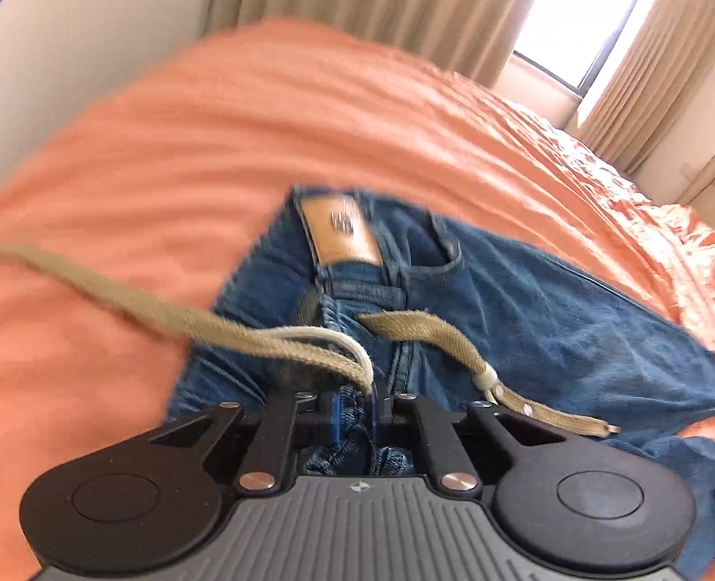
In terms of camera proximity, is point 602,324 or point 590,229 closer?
point 602,324

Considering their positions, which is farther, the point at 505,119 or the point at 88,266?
the point at 505,119

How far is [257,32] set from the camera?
2.038ft

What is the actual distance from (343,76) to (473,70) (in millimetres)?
1157

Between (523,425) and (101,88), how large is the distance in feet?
3.723

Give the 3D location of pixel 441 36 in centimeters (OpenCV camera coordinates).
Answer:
(37.9, -116.2, 120.8)

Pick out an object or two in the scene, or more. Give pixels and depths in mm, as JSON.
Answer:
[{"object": "tan drawstring", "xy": [142, 305], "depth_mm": 172}, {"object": "waistband", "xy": [353, 287], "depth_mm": 214}]

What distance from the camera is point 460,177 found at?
39.8cm

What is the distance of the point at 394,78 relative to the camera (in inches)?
23.69

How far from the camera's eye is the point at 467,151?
0.471m

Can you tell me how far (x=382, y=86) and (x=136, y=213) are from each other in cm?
49.0

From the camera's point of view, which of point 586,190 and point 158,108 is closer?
point 158,108

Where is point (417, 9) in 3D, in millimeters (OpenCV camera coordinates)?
(260, -1225, 1099)

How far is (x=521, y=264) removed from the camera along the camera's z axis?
0.339 metres

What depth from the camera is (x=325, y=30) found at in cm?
78.1

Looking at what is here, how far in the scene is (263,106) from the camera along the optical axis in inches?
14.15

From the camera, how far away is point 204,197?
245 millimetres

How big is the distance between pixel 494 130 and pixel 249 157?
54.5 centimetres
